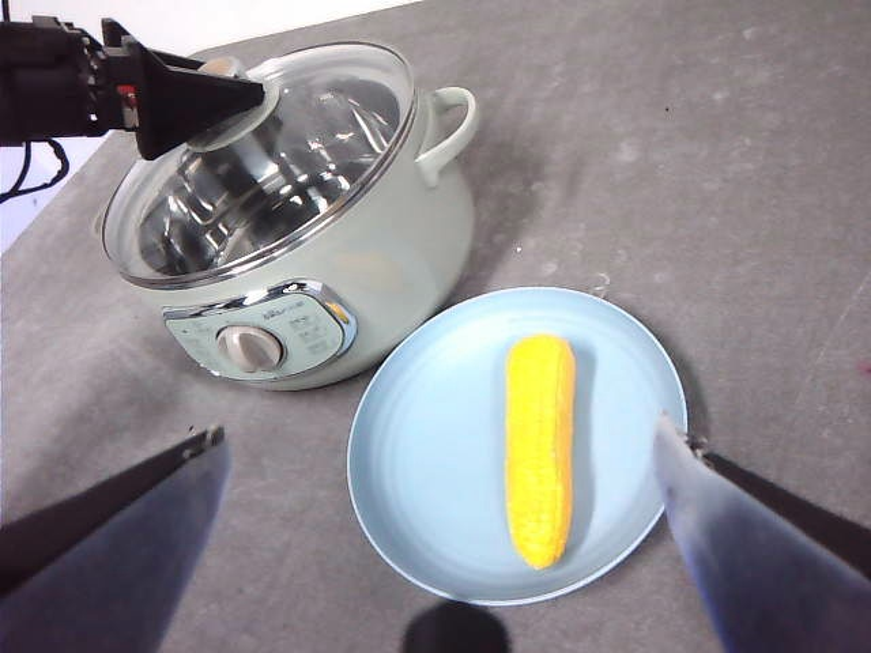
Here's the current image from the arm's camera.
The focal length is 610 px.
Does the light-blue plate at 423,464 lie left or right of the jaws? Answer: left
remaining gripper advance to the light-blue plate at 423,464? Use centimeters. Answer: 20.9 cm
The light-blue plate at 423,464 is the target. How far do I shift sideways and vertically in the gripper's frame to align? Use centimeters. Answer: left by 1.3 cm and down by 14.7 cm
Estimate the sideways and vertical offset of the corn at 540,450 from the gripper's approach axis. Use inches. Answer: right by 2.0 in and down by 4.2 in
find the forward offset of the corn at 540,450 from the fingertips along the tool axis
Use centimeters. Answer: 16.0 cm
